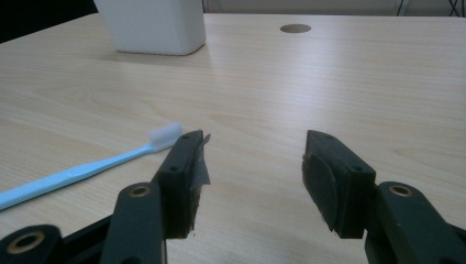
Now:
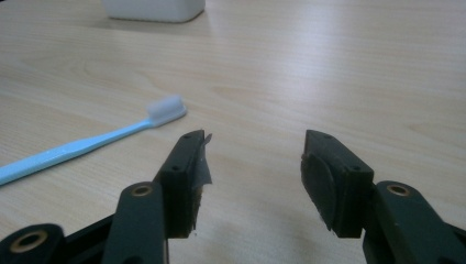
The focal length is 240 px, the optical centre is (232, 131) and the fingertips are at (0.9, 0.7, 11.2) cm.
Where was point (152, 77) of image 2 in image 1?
[154, 106]
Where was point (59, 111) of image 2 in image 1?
[67, 137]
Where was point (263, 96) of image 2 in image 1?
[258, 123]
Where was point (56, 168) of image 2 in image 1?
[60, 191]
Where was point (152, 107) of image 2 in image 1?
[153, 132]
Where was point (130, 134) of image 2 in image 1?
[132, 159]
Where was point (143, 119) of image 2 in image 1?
[144, 144]
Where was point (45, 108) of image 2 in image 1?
[53, 134]
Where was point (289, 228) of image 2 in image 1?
[280, 248]
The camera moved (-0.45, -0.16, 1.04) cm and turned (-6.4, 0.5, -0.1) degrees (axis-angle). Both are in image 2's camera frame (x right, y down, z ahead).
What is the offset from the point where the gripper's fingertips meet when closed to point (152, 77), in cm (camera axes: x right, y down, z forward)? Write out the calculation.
Match in image 1: (154, 106)
Lens distortion: small
Corrected for the turn = (154, 106) rotated by (6.4, -0.5, 0.1) degrees = (150, 78)
Disparity in x = 150 − 152 = -2 px, too small to triangulate
Depth ≈ 22.4 cm
Right of the camera = (x − centre x) × depth ÷ focal length = (152 − 232) × 22.4 ÷ 240 = -7.5 cm
Down from the camera = (y − centre y) × depth ÷ focal length = (77 − 131) × 22.4 ÷ 240 = -5.0 cm
From the fingertips = (right, down, depth) − fingertips = (-7.5, -5.0, 22.4) − (0.9, 0.7, 11.2) = (-8.4, -5.7, 11.2) cm
Between the fingers? no
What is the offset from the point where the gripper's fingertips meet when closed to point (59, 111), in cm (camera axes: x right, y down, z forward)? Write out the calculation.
Match in image 1: (67, 137)
Lens distortion: small
Corrected for the turn = (67, 137) rotated by (6.4, -0.5, 0.1) degrees = (63, 110)
Disparity in x = 63 − 59 = 4 px, too small to triangulate
Depth ≈ 20.1 cm
Right of the camera = (x − centre x) × depth ÷ focal length = (59 − 232) × 20.1 ÷ 240 = -14.5 cm
Down from the camera = (y − centre y) × depth ÷ focal length = (111 − 131) × 20.1 ÷ 240 = -1.7 cm
From the fingertips = (right, down, depth) − fingertips = (-14.5, -1.7, 20.1) − (0.9, 0.7, 11.2) = (-15.4, -2.4, 8.9) cm
Between the fingers? no
